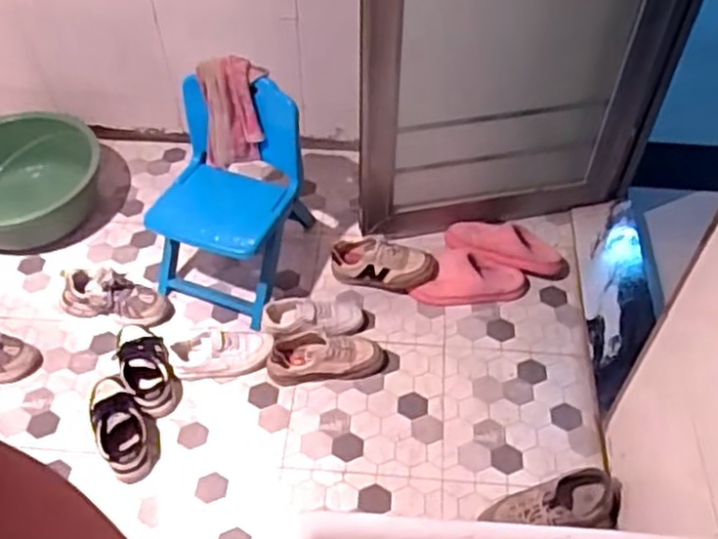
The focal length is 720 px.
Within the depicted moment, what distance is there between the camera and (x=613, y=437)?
51.76 inches

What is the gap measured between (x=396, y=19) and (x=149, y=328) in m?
0.851

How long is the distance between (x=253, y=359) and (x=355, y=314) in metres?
0.237

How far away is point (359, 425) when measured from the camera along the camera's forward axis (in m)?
1.422

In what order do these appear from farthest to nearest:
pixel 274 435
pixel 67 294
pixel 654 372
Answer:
pixel 67 294
pixel 274 435
pixel 654 372

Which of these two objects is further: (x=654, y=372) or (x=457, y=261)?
(x=457, y=261)

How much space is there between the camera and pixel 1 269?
1.677 m

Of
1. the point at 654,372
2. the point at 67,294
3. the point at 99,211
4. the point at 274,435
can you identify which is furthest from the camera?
the point at 99,211

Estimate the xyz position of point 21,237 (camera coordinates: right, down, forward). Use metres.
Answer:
(-0.812, -0.076, 1.743)

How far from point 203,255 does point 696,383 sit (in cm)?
102.3

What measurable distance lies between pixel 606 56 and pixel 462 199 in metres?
0.438

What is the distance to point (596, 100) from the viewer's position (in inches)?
61.02

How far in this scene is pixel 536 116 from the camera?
61.14 inches

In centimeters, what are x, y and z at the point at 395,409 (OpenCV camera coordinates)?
(7.2, 27.9, 144.3)

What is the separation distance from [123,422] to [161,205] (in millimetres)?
452

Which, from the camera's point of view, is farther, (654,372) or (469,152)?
(469,152)

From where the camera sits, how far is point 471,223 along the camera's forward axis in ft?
5.459

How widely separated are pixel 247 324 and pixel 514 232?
2.094ft

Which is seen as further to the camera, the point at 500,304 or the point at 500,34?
the point at 500,304

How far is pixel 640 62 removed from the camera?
1520 millimetres

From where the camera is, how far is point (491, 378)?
149.4 cm

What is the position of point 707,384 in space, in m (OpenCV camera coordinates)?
(0.590, 0.194, 1.227)

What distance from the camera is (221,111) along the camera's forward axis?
1473mm
